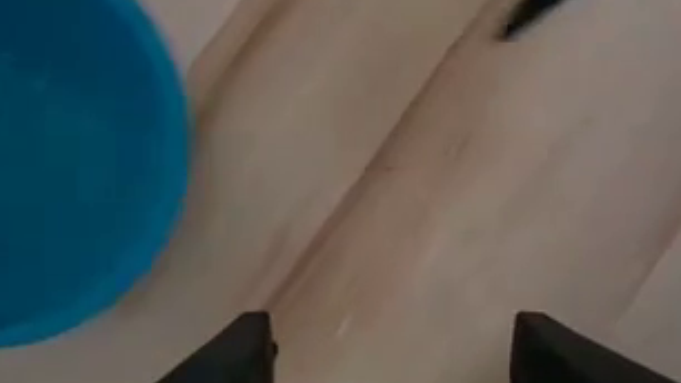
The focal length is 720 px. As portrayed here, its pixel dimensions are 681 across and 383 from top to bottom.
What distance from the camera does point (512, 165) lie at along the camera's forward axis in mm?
346

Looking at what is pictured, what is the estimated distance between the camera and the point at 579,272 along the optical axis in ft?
1.124

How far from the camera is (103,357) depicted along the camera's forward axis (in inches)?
12.67

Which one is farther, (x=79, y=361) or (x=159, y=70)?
(x=79, y=361)

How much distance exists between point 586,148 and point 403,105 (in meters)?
0.091

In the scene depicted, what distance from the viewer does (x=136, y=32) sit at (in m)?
0.265

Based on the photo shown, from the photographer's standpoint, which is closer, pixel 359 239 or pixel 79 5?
pixel 79 5

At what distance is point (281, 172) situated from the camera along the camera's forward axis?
1.106 ft

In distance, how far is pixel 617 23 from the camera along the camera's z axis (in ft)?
1.172

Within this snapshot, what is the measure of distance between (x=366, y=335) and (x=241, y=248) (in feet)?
0.230

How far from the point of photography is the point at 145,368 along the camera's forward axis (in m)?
0.323

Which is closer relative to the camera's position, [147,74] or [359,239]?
[147,74]

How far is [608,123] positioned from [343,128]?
5.08 inches

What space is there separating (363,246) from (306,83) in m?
0.081

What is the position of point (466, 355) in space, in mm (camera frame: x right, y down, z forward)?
(58, 77, 335)

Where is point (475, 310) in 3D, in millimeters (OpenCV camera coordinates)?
(63, 56, 337)

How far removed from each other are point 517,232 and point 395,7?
0.122 m

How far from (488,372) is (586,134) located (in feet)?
0.406

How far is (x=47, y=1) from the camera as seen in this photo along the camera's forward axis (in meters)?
0.288

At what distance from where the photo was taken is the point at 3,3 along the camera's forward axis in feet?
0.968

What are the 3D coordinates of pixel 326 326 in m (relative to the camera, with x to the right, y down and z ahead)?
(-0.007, 0.062, 0.331)
